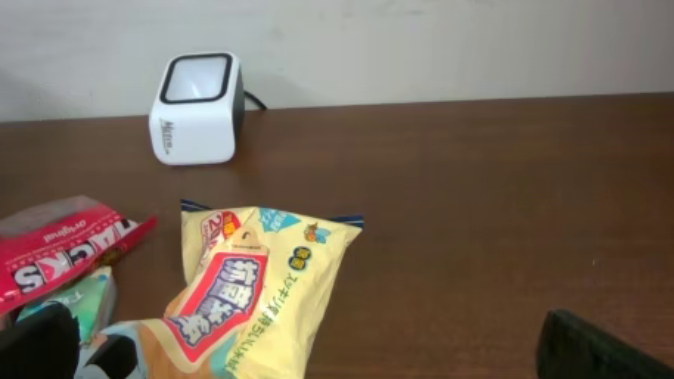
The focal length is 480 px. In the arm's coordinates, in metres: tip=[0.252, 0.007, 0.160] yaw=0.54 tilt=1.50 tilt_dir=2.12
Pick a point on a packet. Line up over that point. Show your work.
Packet: at (68, 236)
Where the gripper would land: below the picture
Gap right in the picture ~ -0.186 m
Gap up in the picture ~ 0.207 m
Picture right, in the arm's axes = (cos(yaw), sin(yaw)) = (cos(0.54), sin(0.54)) = (0.858, 0.514)
Picture up, in the arm's axes = (-sin(yaw), cos(yaw)) = (-0.514, 0.858)
Move = gap right * picture right + gap up * picture up = -0.186 * (0.858, 0.514) + 0.207 * (-0.514, 0.858) = (-0.266, 0.082) m
New position = tip + move = (0.252, 0.007) + (-0.266, 0.082) = (-0.014, 0.089) m
Distance to move = sqrt((-0.266)**2 + 0.082**2) = 0.278 m
Already lined up (within 0.02 m)? 0.278 >= 0.02, so no
